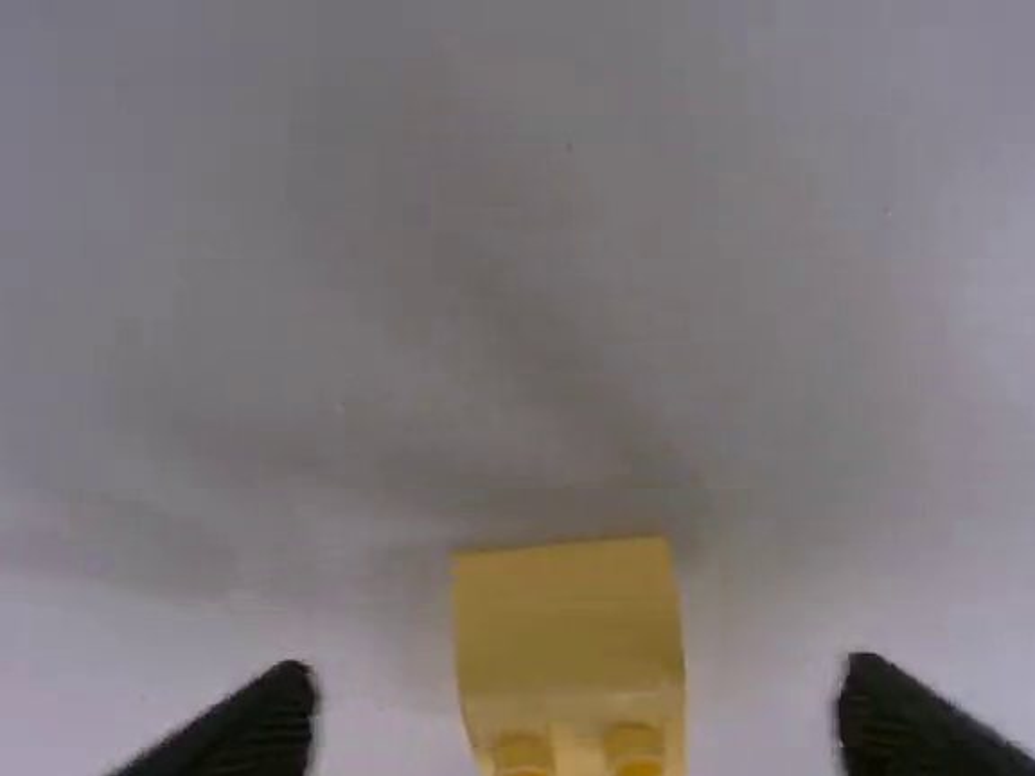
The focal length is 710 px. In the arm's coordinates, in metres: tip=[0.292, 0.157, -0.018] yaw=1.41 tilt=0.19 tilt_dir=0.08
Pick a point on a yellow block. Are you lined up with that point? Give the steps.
Yellow block: pixel (568, 631)
Where the gripper would land: (582, 697)
Error right in the picture ≈ -0.002 m
Error up in the picture ≈ 0.007 m
Picture right, in the arm's axes = (cos(yaw), sin(yaw)) = (cos(1.41), sin(1.41)) = (0.160, 0.987)
Picture up, in the arm's axes = (-sin(yaw), cos(yaw)) = (-0.987, 0.160)
Move = error right × picture right + error up × picture up = -0.002 × (0.160, 0.987) + 0.007 × (-0.987, 0.160) = (-0.007, -0.001) m
New position = tip + move = (0.292, 0.157) + (-0.007, -0.001) = (0.285, 0.156) m
Distance to move = √((-0.007)² + (-0.001)²) = 0.007 m
Lined up (within 0.02 m)? 0.007 < 0.02, so yes
